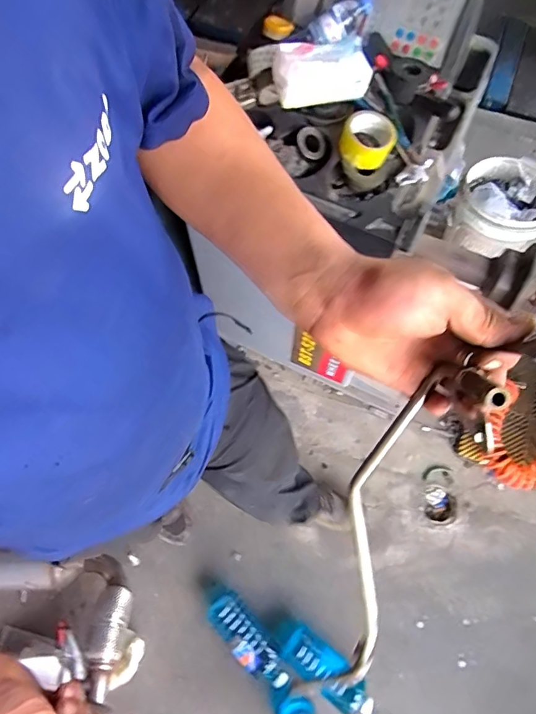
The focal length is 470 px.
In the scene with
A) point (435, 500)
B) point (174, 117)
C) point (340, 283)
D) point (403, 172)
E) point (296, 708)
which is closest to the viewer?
point (340, 283)

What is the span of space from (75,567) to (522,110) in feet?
6.808

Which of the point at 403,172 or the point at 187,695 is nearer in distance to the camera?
the point at 403,172

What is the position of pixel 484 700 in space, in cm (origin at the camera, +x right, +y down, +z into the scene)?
(53.4, 84.8, 115.5)

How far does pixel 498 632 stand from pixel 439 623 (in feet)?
0.496

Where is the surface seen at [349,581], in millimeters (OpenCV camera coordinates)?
(215, 594, 1237)

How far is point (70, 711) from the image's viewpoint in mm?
368

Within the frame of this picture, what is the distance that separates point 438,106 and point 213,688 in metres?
1.403

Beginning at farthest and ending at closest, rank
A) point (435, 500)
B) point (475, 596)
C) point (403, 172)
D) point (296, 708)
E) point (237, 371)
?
point (435, 500), point (475, 596), point (296, 708), point (403, 172), point (237, 371)

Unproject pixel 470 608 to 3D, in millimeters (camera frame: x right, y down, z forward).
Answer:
(522, 648, 1206)

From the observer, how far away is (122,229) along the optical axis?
28.2cm

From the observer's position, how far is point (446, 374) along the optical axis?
32.1cm

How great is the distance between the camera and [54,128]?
0.725 feet

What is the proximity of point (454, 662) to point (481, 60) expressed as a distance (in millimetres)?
1377

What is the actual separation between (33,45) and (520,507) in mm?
1514

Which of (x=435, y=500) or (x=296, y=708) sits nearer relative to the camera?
(x=296, y=708)

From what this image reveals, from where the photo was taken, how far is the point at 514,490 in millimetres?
1348

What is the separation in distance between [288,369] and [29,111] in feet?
4.233

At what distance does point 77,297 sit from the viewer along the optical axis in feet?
0.879

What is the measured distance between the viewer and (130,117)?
0.294 metres

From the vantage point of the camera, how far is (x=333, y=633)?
1204 millimetres

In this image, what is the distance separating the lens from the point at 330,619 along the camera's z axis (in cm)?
121.9

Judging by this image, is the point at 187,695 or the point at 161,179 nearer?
the point at 161,179
